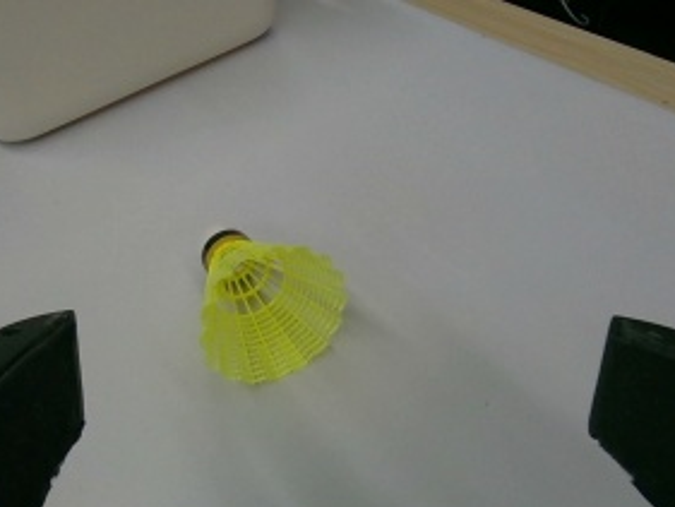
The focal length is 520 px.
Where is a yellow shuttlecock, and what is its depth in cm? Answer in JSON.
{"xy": [275, 303], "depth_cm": 24.9}
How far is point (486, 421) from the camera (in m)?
0.21
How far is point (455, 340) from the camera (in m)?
0.23
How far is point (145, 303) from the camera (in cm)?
26.1
